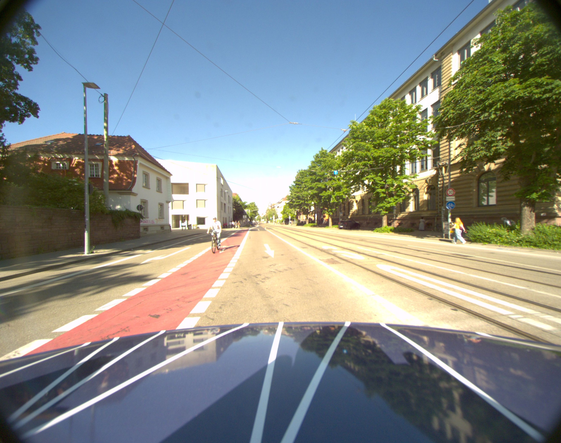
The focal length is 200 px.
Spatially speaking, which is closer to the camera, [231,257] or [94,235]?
[231,257]

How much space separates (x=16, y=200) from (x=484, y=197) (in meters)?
36.9

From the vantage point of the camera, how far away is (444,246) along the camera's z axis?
11.8m

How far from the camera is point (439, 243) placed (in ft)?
44.4

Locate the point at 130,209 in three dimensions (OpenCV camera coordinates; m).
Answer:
(-14.24, -1.37, 18.61)

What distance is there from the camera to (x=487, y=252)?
9645mm

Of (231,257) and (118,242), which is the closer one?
(231,257)

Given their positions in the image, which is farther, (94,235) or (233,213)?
(233,213)

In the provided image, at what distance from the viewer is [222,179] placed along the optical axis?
50.2 metres

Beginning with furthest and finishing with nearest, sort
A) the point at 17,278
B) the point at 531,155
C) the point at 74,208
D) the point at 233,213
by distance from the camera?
the point at 233,213, the point at 74,208, the point at 531,155, the point at 17,278

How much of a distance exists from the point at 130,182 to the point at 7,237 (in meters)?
11.3

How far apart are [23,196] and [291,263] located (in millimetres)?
13813

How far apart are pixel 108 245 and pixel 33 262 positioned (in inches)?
228

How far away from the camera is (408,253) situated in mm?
9343

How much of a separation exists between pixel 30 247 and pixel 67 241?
187 cm

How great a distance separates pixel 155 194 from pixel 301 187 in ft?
118

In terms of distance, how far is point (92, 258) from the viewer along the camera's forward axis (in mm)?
9575

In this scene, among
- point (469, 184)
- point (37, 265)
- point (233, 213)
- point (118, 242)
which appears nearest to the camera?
point (37, 265)

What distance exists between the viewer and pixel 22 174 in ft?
32.9

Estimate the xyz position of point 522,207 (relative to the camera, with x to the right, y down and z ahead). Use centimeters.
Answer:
(1311, -87, 1074)

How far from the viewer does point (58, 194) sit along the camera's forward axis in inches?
456

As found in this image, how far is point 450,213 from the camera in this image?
20.2 m

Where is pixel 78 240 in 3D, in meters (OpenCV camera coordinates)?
(-12.46, 1.05, 12.09)
